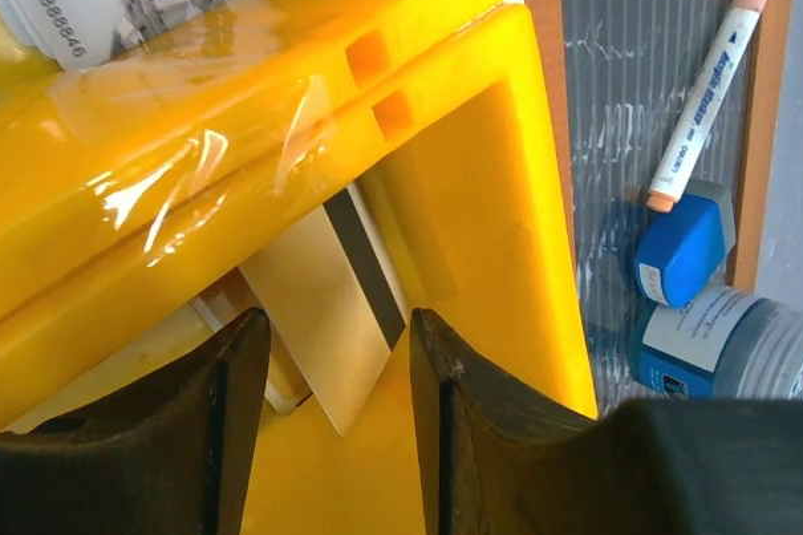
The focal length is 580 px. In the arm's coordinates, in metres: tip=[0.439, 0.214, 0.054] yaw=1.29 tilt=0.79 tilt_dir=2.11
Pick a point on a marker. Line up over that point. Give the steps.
Marker: pixel (738, 27)
Spot straight below the gripper: (317, 307)
Error right in the picture ≈ 0.210 m
Error up in the picture ≈ 0.077 m
Picture right, in the arm's axes = (cos(yaw), sin(yaw)) = (cos(1.29), sin(1.29)) = (0.277, 0.961)
Picture up, in the arm's axes = (-sin(yaw), cos(yaw)) = (-0.961, 0.277)
Move = error right * picture right + error up * picture up = 0.210 * (0.277, 0.961) + 0.077 * (-0.961, 0.277) = (-0.016, 0.223) m
Target = tip + move = (0.439, 0.214) + (-0.016, 0.223) = (0.423, 0.437) m
Distance to move = sqrt((-0.016)^2 + 0.223^2) = 0.224 m
Lined up before the move (within 0.02 m)? 0.224 >= 0.02, so no
